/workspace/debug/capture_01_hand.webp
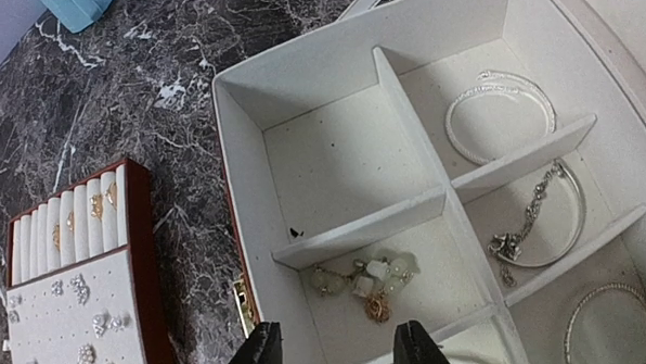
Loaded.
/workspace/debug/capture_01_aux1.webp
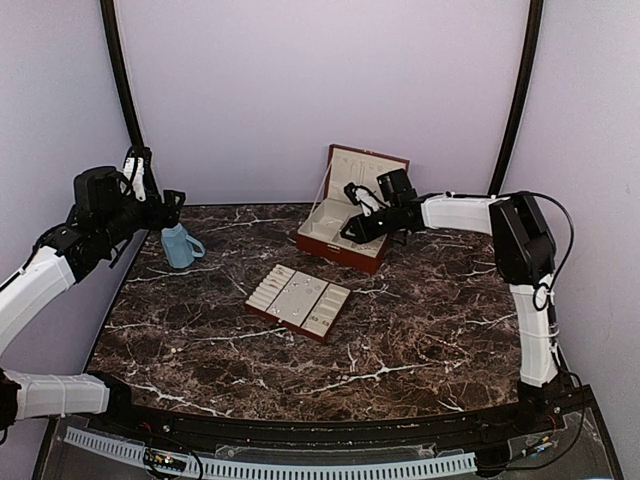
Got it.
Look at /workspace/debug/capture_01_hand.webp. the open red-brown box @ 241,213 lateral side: left
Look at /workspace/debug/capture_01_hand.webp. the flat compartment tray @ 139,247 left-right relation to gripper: left
